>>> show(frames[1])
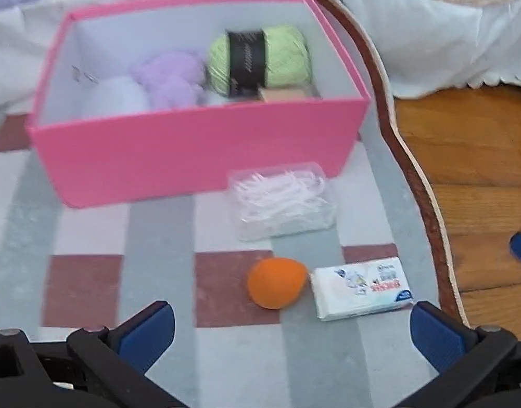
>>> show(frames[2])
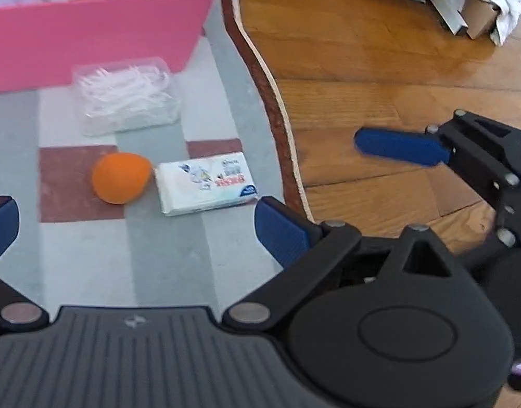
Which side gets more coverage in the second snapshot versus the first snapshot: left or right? right
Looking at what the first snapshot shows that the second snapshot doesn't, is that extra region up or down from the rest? up
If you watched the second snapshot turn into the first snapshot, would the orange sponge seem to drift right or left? right
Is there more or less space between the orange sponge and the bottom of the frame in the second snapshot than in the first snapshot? more
